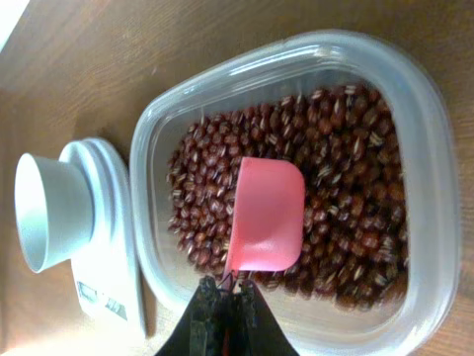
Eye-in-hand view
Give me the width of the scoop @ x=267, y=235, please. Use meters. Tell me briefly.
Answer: Around 0.025 meters across.
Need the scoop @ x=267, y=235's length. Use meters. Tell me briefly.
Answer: Approximately 0.039 meters.
